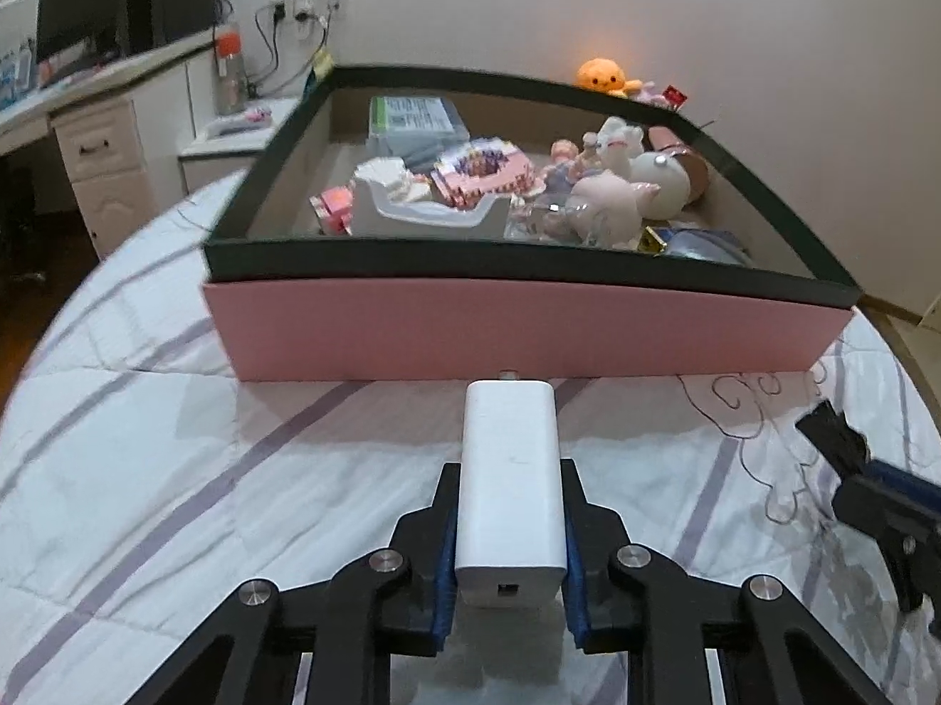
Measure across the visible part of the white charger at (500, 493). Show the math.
Physical size ≈ 2.2 cm
Endpoints: (459, 493), (562, 493)
Size in pixels = 562 - 459 = 103 px
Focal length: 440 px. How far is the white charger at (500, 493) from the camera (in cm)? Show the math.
Depth = focal length · physical size / size in pixels = 440 · 2.2 / 103 = 9.4 cm
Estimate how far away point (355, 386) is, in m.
0.15
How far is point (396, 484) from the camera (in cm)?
12.8
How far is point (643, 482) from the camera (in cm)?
14.4
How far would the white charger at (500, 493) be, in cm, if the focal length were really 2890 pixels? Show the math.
Depth = focal length · physical size / size in pixels = 2890 · 2.2 / 103 = 61.7 cm
